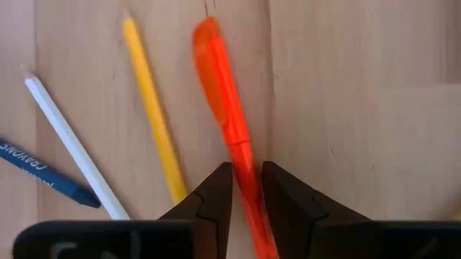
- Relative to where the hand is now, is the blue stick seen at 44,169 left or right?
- Left.
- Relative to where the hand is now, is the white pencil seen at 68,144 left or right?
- Left.
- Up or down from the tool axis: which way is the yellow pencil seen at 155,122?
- The gripper should go up.
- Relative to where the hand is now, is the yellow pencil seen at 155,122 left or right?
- Left.
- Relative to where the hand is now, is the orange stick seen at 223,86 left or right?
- Left.
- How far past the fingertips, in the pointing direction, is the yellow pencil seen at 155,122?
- 1 centimetre.
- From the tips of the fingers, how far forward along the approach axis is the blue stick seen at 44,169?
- 1 centimetre.
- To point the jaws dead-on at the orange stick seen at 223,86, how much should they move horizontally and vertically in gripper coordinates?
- Move 1.3 cm left and 3.7 cm up.
